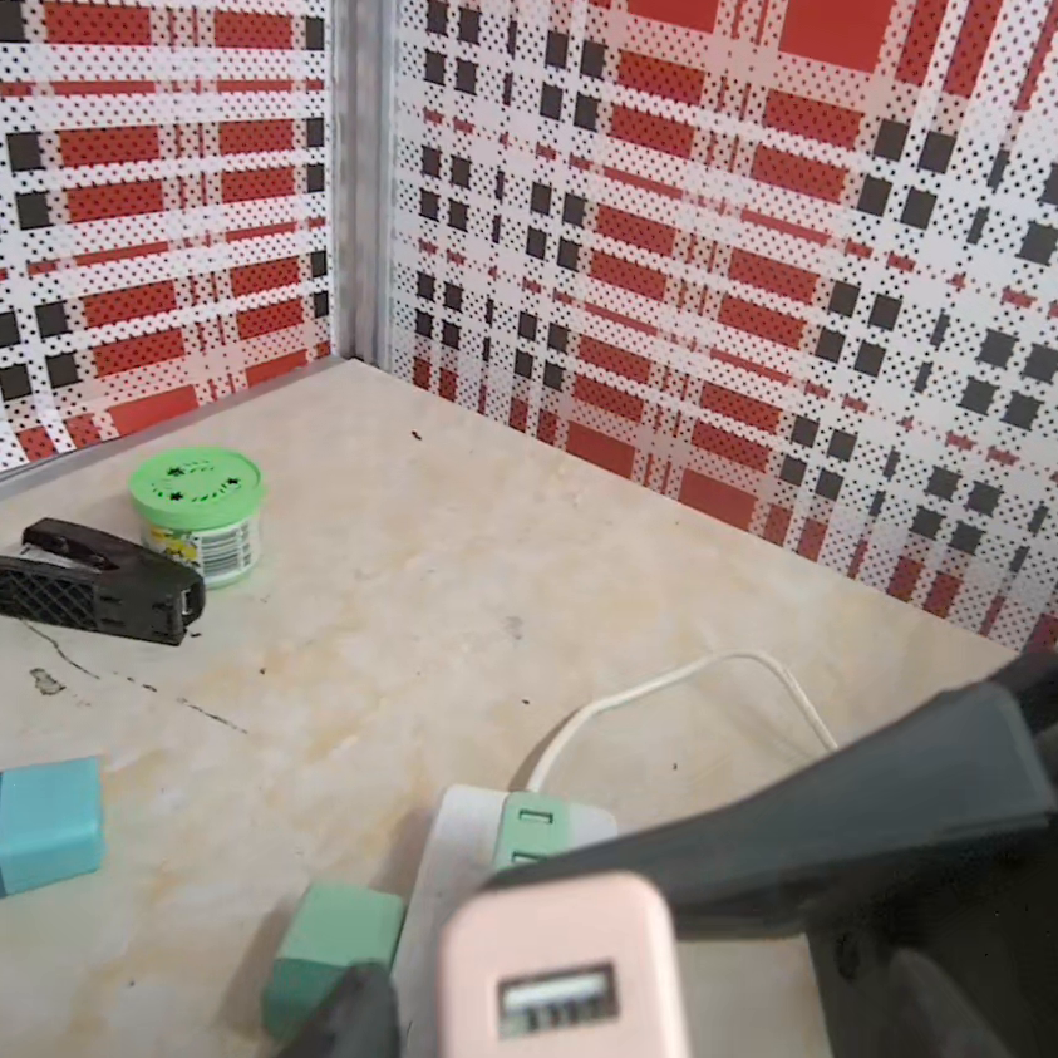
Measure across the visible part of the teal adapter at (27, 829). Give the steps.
True size ≈ 4.5 cm
Endpoints: (19, 767), (36, 887)
Size in the image = √((36 - 19)² + (887 - 767)²) = 121 px
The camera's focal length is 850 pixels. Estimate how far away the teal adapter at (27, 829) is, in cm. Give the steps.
Depth = focal length × true size / size in the image = 850 × 4.5 / 121 = 31.6 cm
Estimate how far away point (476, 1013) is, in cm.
8.4
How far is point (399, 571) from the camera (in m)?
0.530
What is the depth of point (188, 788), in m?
0.379
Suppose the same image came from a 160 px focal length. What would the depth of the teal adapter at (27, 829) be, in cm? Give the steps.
Depth = focal length × true size / size in the image = 160 × 4.5 / 121 = 6.0 cm
